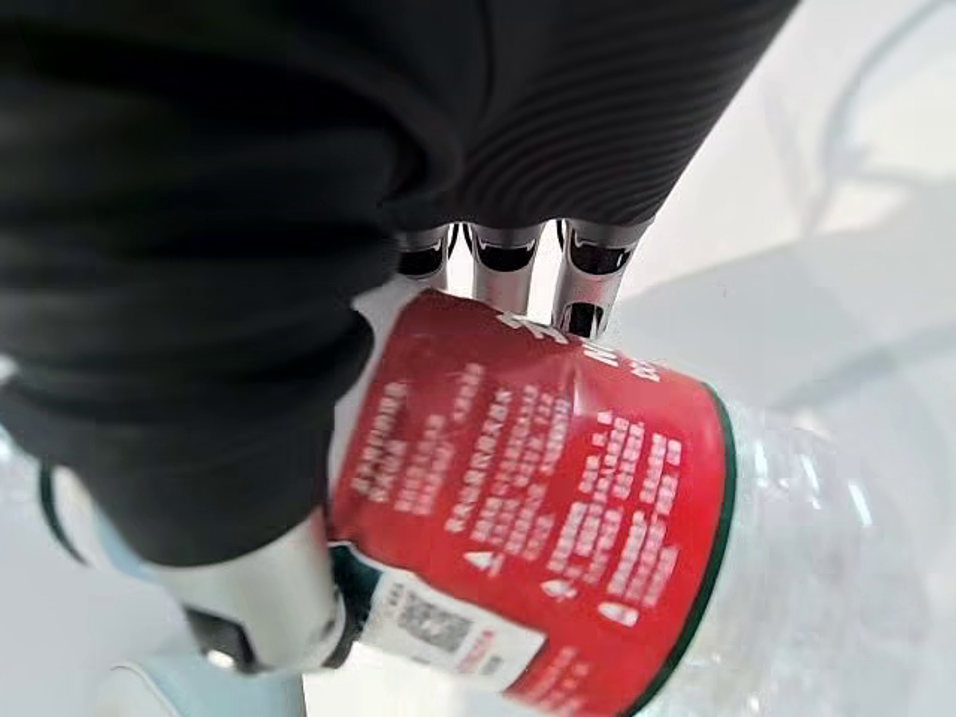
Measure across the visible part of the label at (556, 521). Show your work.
Actual size: about 7.8 cm
Edge pixels: (349, 447), (714, 579)
Apparent size = sqrt((714 - 349)^2 + (579 - 447)^2) = 388 px
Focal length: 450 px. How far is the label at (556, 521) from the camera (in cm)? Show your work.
Distance from the camera = focal length * actual size / apparent size = 450 * 7.8 / 388 = 9.0 cm
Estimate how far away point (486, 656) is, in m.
0.10
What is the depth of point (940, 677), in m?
0.10
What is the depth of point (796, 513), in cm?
9.6
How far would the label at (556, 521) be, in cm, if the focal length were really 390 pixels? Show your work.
Distance from the camera = focal length * actual size / apparent size = 390 * 7.8 / 388 = 7.8 cm
